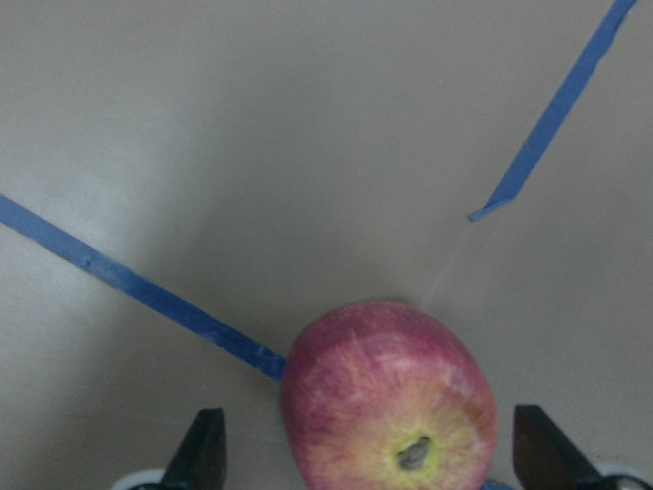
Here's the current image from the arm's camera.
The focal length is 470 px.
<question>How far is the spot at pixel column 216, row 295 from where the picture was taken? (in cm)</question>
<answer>Roughly 20.2 cm.</answer>
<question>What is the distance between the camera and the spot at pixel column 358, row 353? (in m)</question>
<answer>Roughly 0.164 m.</answer>
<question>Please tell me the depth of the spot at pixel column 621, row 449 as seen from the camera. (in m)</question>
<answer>Roughly 0.219 m.</answer>
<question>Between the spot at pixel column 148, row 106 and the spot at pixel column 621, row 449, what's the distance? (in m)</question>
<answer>Roughly 0.261 m.</answer>
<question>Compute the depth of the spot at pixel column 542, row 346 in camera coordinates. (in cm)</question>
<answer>Roughly 21.4 cm.</answer>
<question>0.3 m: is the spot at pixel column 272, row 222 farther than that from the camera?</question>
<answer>No.</answer>
